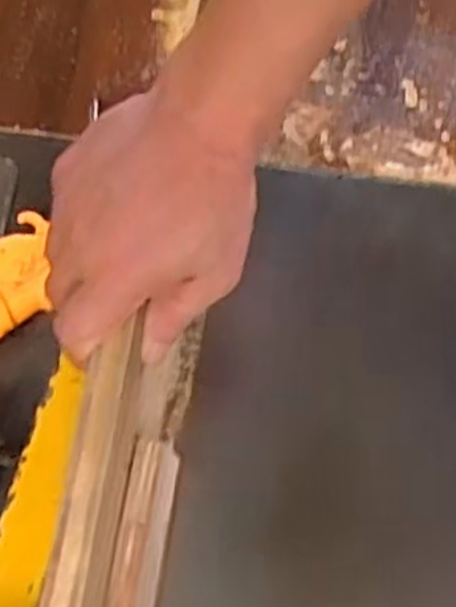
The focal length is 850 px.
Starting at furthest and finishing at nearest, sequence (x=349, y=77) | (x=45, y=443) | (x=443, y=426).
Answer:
(x=349, y=77)
(x=443, y=426)
(x=45, y=443)

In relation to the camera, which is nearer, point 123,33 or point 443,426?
point 443,426

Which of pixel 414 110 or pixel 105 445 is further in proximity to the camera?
pixel 414 110

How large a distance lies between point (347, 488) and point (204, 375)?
118 millimetres

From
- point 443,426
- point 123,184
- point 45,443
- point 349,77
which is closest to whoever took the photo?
point 123,184

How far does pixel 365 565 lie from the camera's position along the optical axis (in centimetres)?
52.9

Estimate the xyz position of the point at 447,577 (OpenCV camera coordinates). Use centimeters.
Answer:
(13.4, 16.8, 52.1)

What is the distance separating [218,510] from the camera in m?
0.544

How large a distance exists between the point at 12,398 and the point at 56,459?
0.084 meters

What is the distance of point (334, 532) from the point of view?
0.539m

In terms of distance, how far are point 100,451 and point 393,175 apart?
299mm

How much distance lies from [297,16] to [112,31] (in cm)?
29.9

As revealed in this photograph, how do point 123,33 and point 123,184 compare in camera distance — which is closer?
point 123,184

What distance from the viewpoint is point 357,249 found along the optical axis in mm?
582

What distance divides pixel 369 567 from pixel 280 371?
0.448 ft

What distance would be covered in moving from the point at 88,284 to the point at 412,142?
29.6 cm

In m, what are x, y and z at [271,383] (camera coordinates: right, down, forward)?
(0.029, 0.054, 0.571)

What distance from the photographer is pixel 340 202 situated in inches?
23.10

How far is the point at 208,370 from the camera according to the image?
566 mm

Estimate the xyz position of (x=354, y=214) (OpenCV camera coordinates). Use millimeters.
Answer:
(87, -62, 586)

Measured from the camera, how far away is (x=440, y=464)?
0.546 metres

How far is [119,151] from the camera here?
15.57 inches

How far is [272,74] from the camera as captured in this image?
373 mm
